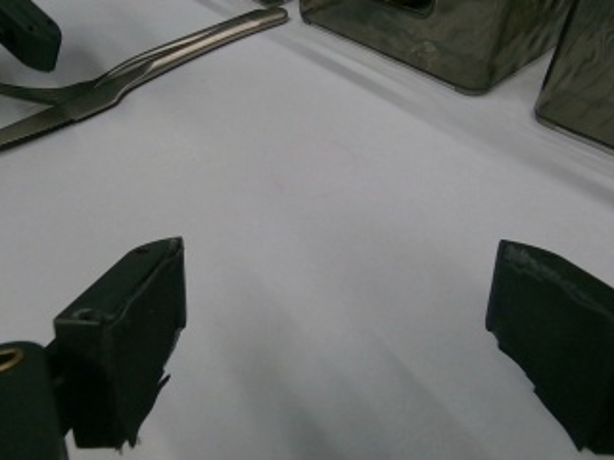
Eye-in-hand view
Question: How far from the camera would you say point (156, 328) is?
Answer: 7.8 cm

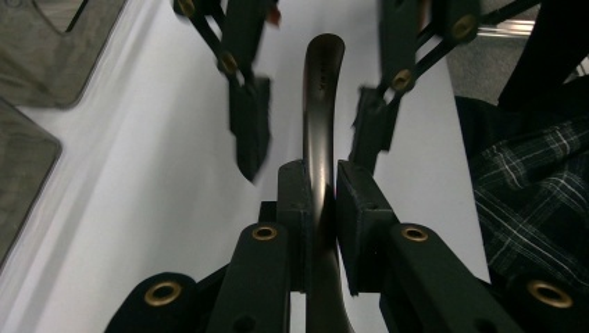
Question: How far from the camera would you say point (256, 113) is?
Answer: 11.8 cm

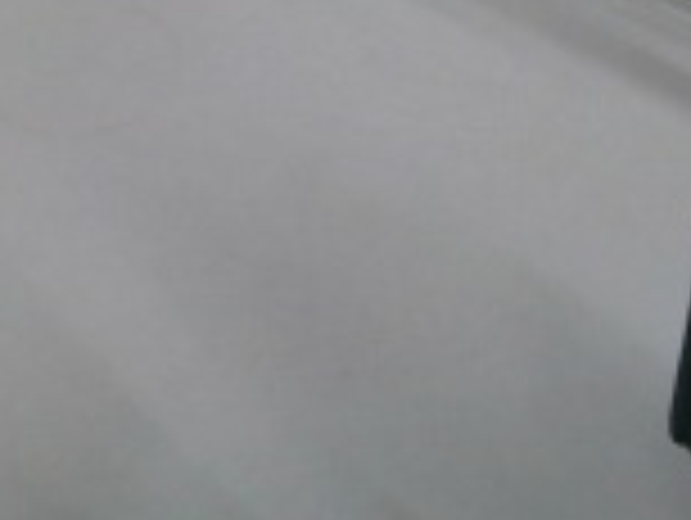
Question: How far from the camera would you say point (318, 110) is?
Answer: 17.9 cm

